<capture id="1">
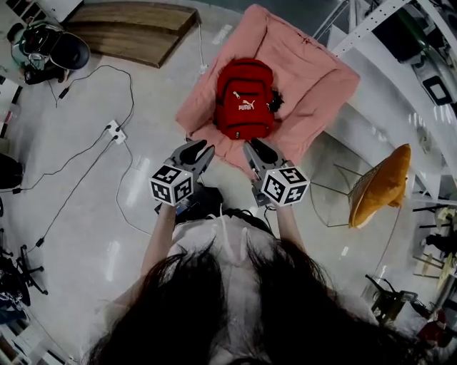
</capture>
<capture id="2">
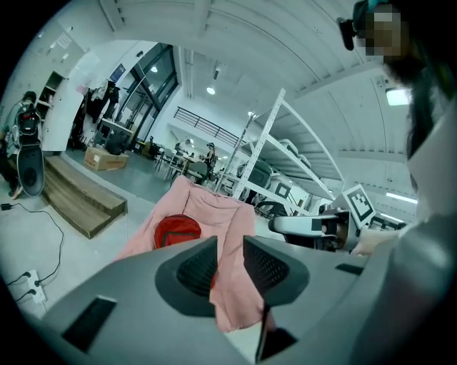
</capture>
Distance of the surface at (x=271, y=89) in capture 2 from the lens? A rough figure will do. approx. 5 ft
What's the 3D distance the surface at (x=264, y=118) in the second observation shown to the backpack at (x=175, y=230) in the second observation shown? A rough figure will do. approx. 5 ft
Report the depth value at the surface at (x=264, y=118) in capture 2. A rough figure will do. approx. 4 ft
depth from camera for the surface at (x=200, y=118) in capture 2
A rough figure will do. approx. 18 ft
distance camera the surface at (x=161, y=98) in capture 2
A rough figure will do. approx. 13 ft
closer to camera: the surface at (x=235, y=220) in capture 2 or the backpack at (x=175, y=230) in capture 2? the backpack at (x=175, y=230) in capture 2
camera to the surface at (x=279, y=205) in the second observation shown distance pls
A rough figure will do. approx. 6 ft
